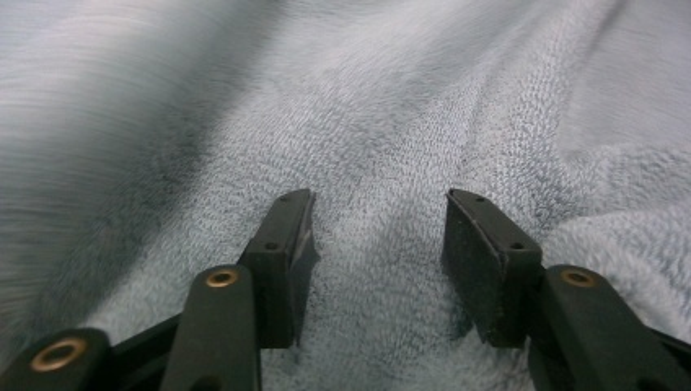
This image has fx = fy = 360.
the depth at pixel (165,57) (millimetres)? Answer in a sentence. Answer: Pixel (165,57) has a depth from the camera of 153 mm.
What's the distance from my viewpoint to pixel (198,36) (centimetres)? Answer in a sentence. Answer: The range from the camera to pixel (198,36) is 16.3 cm.
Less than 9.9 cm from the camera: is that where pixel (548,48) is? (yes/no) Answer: no
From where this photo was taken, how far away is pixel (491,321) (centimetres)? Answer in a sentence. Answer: Pixel (491,321) has a depth from the camera of 7.8 cm.
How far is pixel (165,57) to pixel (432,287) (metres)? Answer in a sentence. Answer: The distance of pixel (165,57) from pixel (432,287) is about 0.144 m.
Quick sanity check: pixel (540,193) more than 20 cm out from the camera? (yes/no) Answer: no
